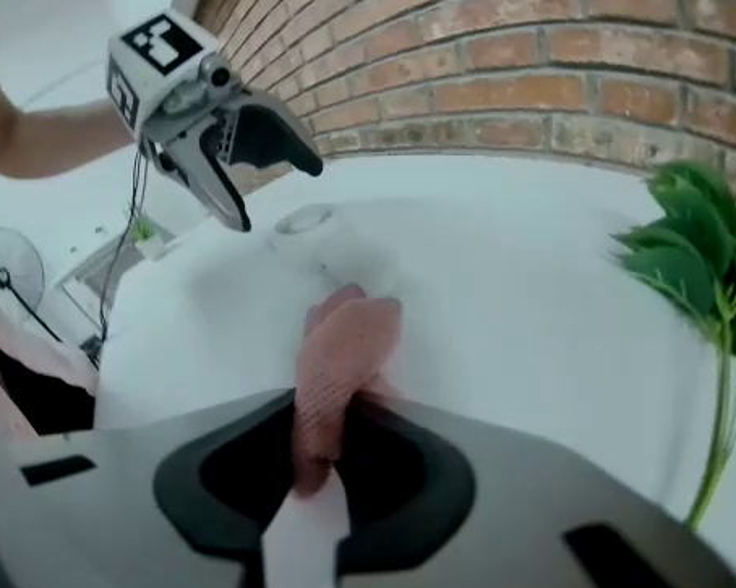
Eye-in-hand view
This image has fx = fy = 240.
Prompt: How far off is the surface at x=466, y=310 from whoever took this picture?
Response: 15.5 centimeters

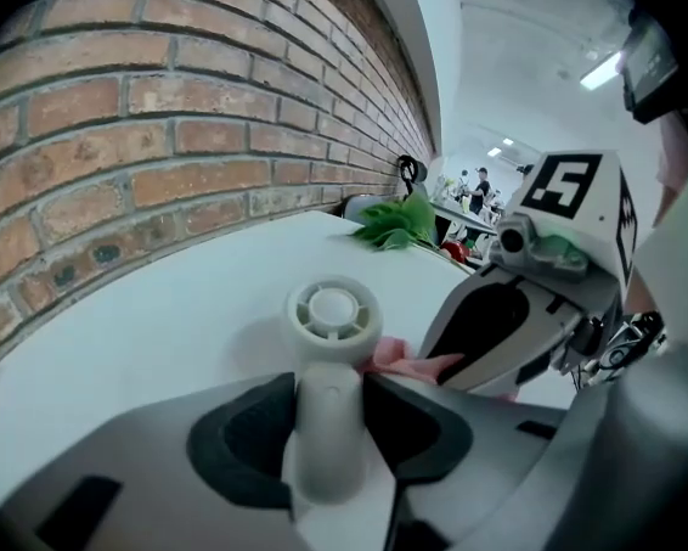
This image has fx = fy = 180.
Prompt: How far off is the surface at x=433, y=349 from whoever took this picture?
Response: 11.8 centimeters

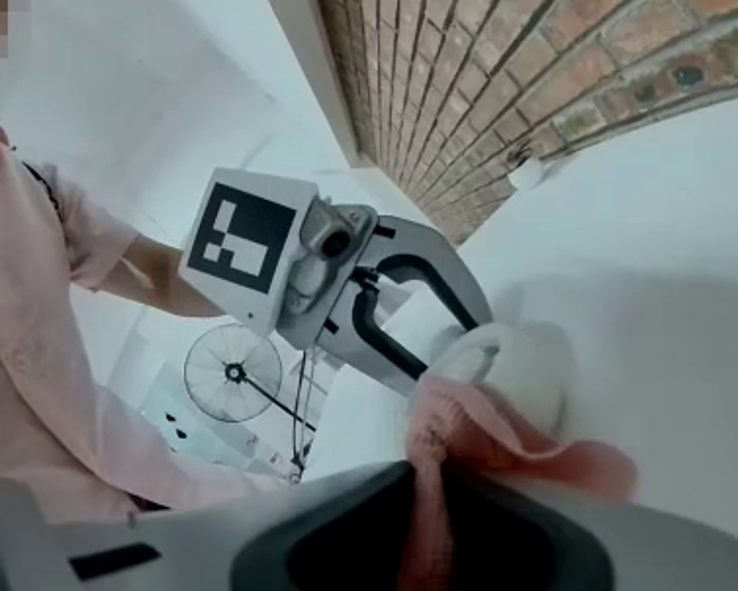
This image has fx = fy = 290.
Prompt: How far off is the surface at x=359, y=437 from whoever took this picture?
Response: 29.1 centimeters

